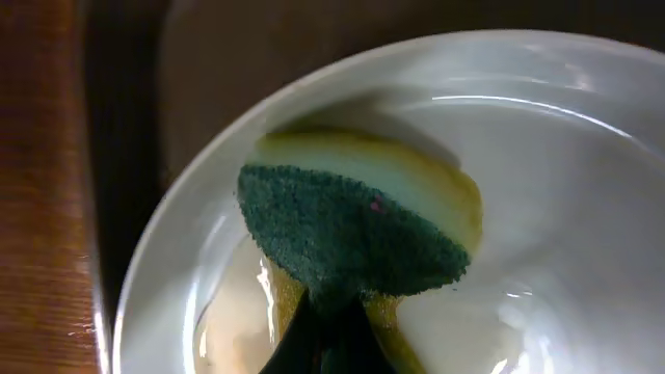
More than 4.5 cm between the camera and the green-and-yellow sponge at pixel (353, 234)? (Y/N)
Y
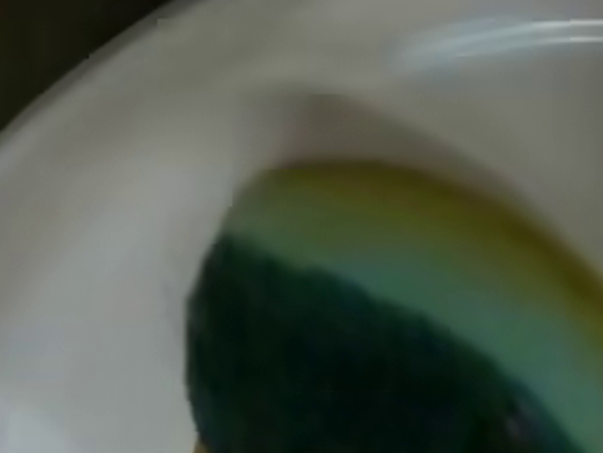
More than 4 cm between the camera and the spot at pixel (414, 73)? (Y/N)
Y
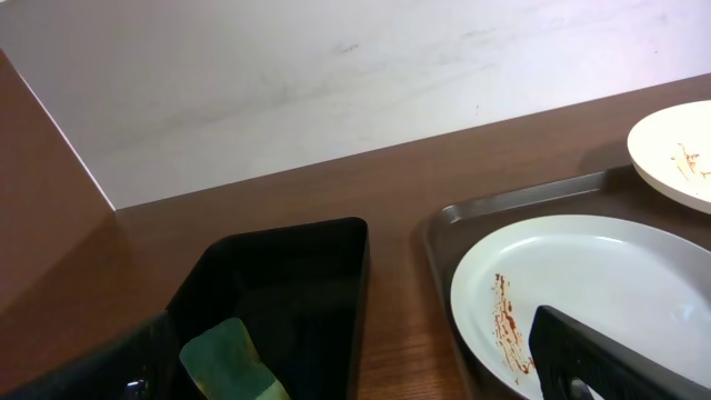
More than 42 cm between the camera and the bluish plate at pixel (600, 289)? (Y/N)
N
